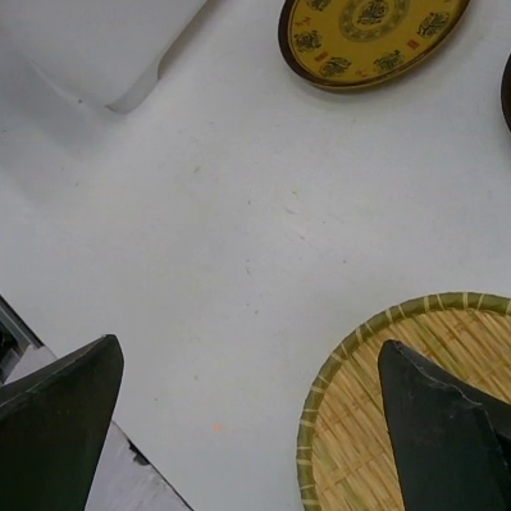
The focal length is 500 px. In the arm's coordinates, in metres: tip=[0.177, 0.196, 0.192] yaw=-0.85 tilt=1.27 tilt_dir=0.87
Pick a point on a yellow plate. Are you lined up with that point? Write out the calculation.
Yellow plate: pixel (351, 32)
Going straight down, the gripper lands at: (391, 413)
Offset right in the image ≈ -0.005 m
Offset up in the image ≈ 0.290 m
Image right, in the arm's axes = (cos(yaw), sin(yaw)) = (cos(-0.85), sin(-0.85)) = (0.660, -0.751)
Image up, in the arm's axes = (-sin(yaw), cos(yaw)) = (0.751, 0.660)
Move = offset right × image right + offset up × image up = -0.005 × (0.660, -0.751) + 0.290 × (0.751, 0.660) = (0.214, 0.195) m
New position = tip + move = (0.177, 0.196) + (0.214, 0.195) = (0.391, 0.391) m
Length of the move = √(0.214² + 0.195²) = 0.290 m
Lined up (within 0.02 m)? 0.290 ≥ 0.02, so no
